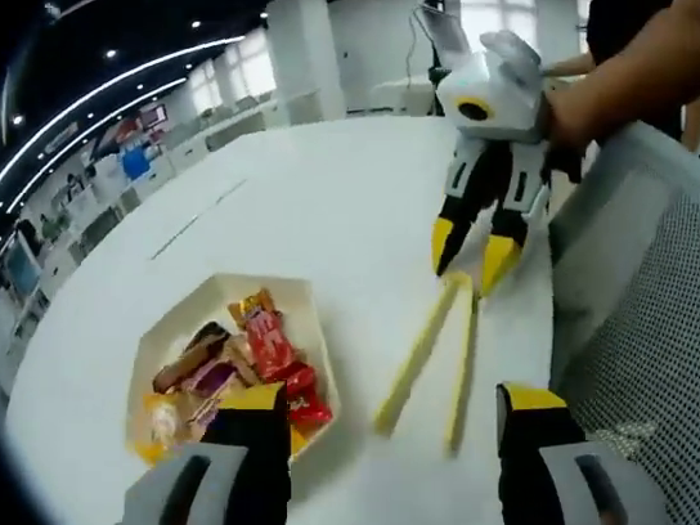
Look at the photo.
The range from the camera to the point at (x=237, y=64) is four hundred five centimetres.
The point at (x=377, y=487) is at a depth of twelve centimetres.
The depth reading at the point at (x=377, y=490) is twelve centimetres.
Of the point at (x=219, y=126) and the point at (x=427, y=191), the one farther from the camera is the point at (x=219, y=126).
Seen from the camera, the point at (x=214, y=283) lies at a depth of twenty-six centimetres.
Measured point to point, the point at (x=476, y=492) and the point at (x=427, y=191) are thirty-five centimetres apart.
